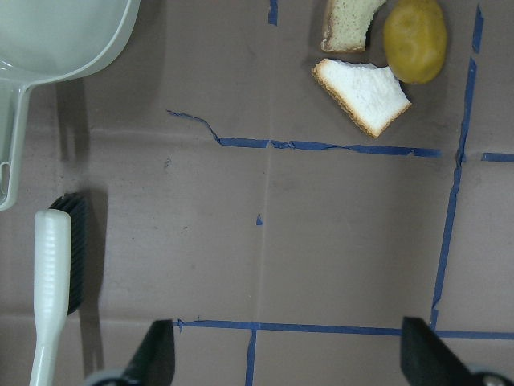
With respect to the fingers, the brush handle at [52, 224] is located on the left.
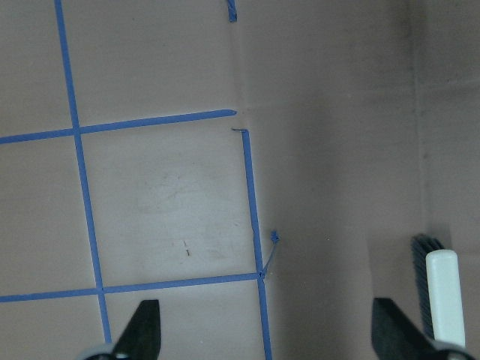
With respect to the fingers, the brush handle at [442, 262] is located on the right.
